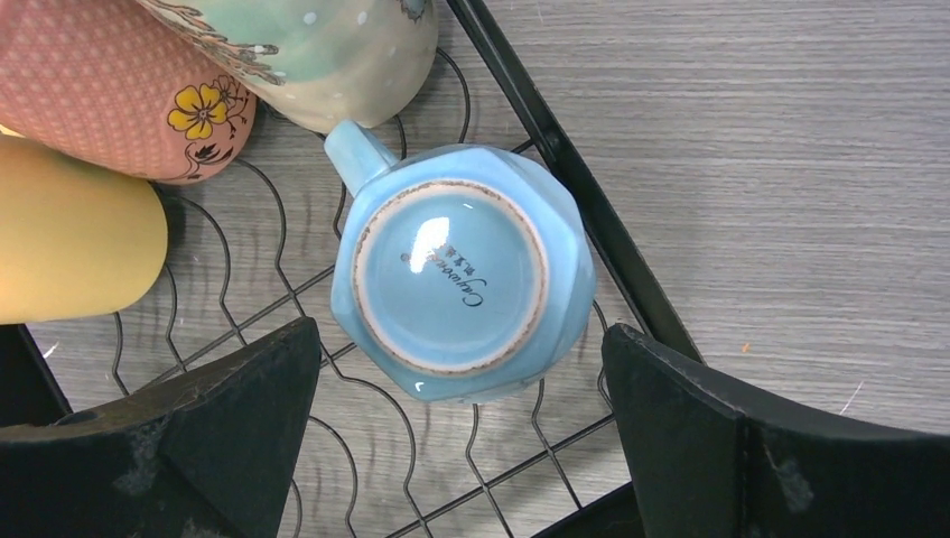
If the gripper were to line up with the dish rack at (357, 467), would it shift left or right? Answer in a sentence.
To line up with the dish rack, the gripper must shift left.
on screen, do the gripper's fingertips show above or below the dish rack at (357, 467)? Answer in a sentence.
In the picture, the gripper's fingertips are above the dish rack at (357, 467).
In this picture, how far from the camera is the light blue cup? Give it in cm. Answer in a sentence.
The range from the camera to the light blue cup is 11.7cm.
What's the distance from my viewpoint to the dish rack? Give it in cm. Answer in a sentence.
From where the picture was taken, the dish rack is about 24.3cm away.
